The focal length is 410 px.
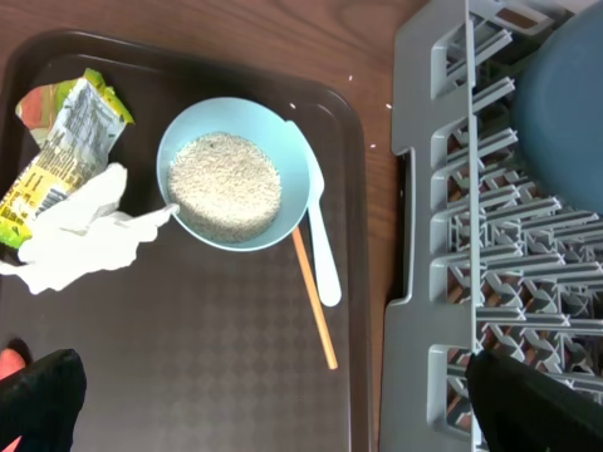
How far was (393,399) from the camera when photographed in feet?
1.169

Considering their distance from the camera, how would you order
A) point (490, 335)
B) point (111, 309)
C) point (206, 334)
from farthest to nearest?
point (490, 335), point (206, 334), point (111, 309)

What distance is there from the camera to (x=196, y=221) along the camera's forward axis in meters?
0.317

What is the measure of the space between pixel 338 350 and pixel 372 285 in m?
0.070

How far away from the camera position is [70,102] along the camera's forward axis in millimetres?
262

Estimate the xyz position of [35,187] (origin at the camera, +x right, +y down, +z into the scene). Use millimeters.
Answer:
(-172, -25, 253)

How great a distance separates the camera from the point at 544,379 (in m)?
0.078

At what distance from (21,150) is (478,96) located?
1.264ft

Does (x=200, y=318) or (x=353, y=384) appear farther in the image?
(x=353, y=384)

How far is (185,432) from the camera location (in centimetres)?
29.6

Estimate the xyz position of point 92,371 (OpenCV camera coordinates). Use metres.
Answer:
(-0.147, 0.102, 0.278)

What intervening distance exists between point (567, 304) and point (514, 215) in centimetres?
15.0

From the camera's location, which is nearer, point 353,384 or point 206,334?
point 206,334

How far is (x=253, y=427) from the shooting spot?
0.317 meters

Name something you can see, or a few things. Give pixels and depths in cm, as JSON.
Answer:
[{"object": "brown serving tray", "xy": [189, 364], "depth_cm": 30.6}]

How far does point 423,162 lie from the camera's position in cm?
38.2

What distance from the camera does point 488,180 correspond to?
0.411 m

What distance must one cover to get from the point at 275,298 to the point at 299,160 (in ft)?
0.386
